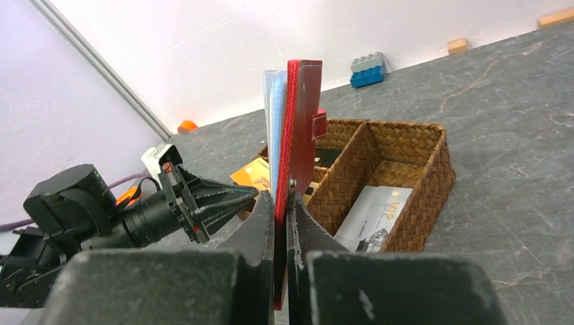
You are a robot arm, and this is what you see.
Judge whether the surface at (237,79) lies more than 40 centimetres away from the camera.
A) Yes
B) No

A

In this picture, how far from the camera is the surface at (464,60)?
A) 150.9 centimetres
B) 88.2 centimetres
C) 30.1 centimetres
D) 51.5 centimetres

D

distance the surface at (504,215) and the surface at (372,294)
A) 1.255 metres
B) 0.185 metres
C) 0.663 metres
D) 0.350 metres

D

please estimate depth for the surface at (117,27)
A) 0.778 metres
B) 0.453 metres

A

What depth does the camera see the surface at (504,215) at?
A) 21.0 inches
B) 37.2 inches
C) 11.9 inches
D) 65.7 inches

C

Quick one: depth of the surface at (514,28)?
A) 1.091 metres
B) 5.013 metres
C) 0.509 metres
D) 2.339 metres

C

